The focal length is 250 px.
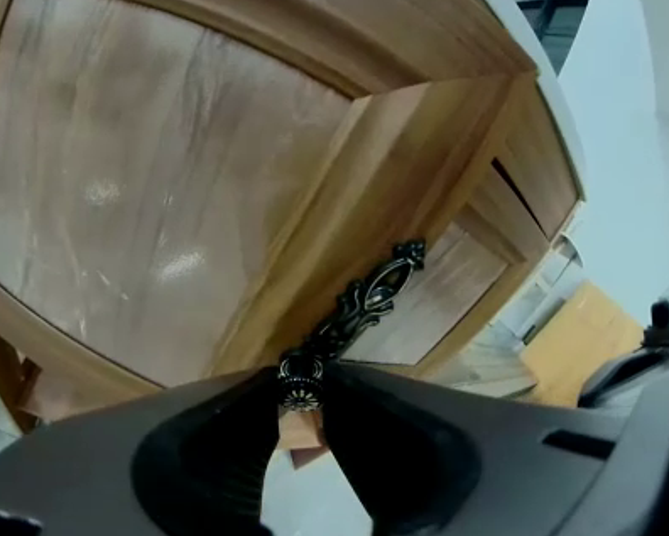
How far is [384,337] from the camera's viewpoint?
276mm

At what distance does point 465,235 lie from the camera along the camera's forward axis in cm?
22.0

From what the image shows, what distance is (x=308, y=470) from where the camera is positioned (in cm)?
55.5

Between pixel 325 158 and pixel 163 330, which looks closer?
pixel 325 158

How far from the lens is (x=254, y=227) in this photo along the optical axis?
146 mm

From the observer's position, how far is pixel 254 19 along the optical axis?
3.18 inches

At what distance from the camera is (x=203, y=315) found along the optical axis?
171 mm

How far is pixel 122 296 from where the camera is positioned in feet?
0.46

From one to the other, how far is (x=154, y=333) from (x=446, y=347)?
34.7 cm

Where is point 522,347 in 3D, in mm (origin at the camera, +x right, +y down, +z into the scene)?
(1497, 643, 1817)

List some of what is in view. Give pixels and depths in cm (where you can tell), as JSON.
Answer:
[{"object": "ornate black door handle", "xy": [369, 300]}, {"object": "wooden cabinet door", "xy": [142, 168], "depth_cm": 10.4}]

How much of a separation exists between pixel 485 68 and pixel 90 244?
0.912 feet

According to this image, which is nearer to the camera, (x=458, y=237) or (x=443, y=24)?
(x=443, y=24)

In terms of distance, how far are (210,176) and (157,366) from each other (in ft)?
0.57

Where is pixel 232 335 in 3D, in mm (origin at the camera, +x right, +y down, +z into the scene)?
(-79, 55, 189)

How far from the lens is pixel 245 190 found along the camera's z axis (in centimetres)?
13.1

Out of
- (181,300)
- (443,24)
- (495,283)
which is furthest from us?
(495,283)

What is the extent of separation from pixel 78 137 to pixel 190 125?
62mm
